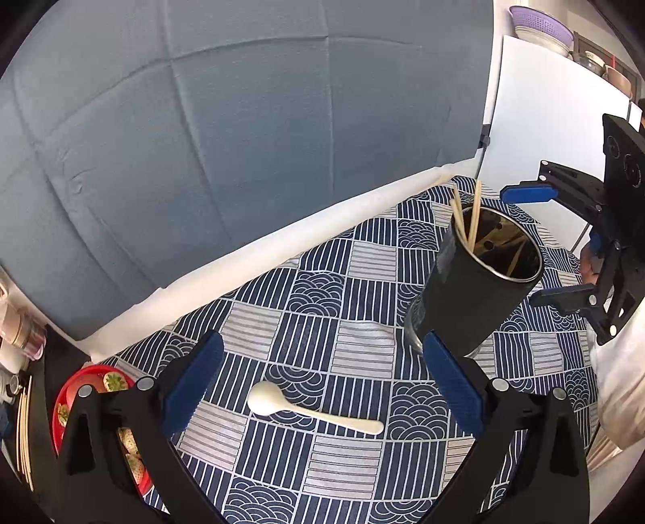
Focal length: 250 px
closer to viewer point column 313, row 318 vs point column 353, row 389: point column 353, row 389
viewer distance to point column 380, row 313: 31.8 cm
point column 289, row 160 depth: 34.2 cm
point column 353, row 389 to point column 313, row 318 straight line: 10.7 cm
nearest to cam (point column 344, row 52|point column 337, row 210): point column 344, row 52
